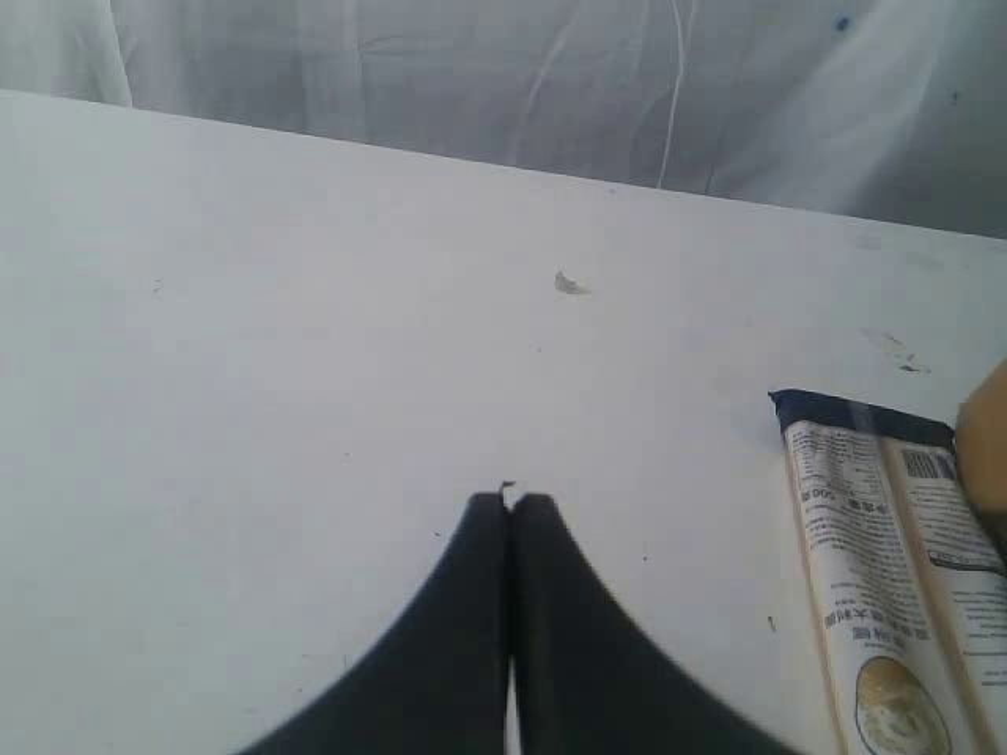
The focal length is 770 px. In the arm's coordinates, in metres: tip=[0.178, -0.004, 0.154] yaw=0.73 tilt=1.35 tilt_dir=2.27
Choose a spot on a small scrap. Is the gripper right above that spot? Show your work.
Small scrap: at (568, 283)
Where the gripper would land: below the image
Offset right in the image ≈ 0.070 m
Offset up in the image ≈ 0.390 m
Image right, in the arm's axes = (cos(yaw), sin(yaw)) = (cos(0.73), sin(0.73)) = (0.745, 0.667)
Image up, in the arm's axes = (-sin(yaw), cos(yaw)) = (-0.667, 0.745)
Move = offset right × image right + offset up × image up = 0.070 × (0.745, 0.667) + 0.390 × (-0.667, 0.745) = (-0.208, 0.337) m
Goal = tip + move = (0.178, -0.004) + (-0.208, 0.337) = (-0.030, 0.333) m
Distance to move = √((-0.208)² + 0.337²) = 0.396 m
Lined up (within 0.02 m)? 0.396 ≥ 0.02, so no
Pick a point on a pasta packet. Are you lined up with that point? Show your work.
Pasta packet: at (880, 568)
Where the gripper would land: below the image
Offset right in the image ≈ 0.172 m
Offset up in the image ≈ 0.131 m
Image right, in the arm's axes = (cos(yaw), sin(yaw)) = (cos(0.73), sin(0.73)) = (0.745, 0.667)
Image up, in the arm's axes = (-sin(yaw), cos(yaw)) = (-0.667, 0.745)
Move = offset right × image right + offset up × image up = 0.172 × (0.745, 0.667) + 0.131 × (-0.667, 0.745) = (0.041, 0.212) m
Goal = tip + move = (0.178, -0.004) + (0.041, 0.212) = (0.219, 0.208) m
Distance to move = √(0.041² + 0.212²) = 0.216 m
Lined up (within 0.02 m)? 0.216 ≥ 0.02, so no
